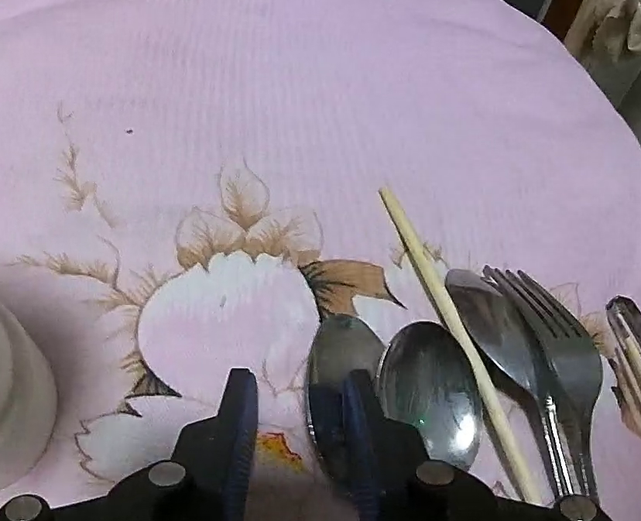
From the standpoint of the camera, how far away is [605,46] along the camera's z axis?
60.4 cm

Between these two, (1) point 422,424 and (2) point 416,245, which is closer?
(1) point 422,424

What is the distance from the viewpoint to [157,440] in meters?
0.114

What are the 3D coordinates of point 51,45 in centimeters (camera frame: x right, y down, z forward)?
(-13.1, -10.7, 19.0)

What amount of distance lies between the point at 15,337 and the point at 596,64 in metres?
0.891

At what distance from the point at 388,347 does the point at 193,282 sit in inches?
2.37

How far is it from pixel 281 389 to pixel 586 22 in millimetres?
828

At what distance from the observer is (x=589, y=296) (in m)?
0.175

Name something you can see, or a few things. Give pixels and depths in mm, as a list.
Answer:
- desk (276, 72): 210 mm
- steel fork (555, 351): 138 mm

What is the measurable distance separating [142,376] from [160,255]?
0.040 m

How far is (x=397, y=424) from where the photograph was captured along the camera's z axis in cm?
9.6

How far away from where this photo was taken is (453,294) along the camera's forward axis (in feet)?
0.520

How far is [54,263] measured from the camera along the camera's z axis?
13.6 cm

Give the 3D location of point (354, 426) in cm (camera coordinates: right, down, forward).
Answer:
(0.8, 3.6, 10.0)

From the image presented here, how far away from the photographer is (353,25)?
0.251 metres

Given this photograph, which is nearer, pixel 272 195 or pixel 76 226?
pixel 76 226

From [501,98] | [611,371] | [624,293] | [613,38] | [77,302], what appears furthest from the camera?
[613,38]

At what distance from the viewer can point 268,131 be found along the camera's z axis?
0.187 meters
